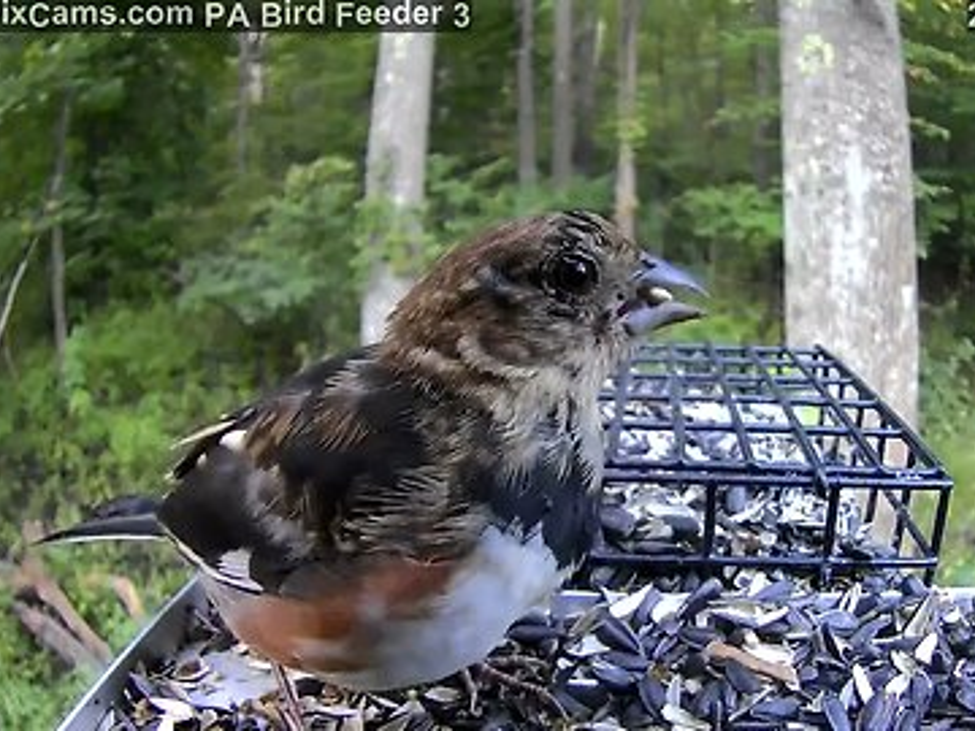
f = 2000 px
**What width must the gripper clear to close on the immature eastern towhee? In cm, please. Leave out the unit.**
7.1

